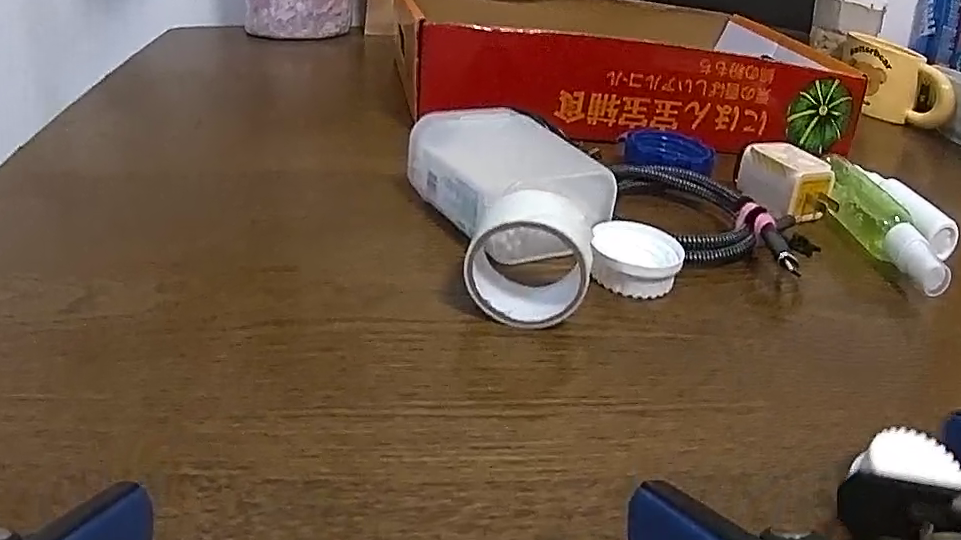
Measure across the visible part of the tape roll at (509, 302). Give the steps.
Real size ~ 5.0 cm
Opposite edges: (515, 326), (542, 191)
Size in pixels = sqrt((542 - 515)**2 + (326 - 191)**2) = 138 px
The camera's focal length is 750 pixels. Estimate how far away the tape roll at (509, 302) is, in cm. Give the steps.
Distance = focal length * real size / size in pixels = 750 * 5.0 / 138 = 27.2 cm
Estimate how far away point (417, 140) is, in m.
0.344
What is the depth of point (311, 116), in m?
0.484
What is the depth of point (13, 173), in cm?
39.0
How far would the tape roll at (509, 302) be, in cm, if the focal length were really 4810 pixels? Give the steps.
Distance = focal length * real size / size in pixels = 4810 * 5.0 / 138 = 174.3 cm
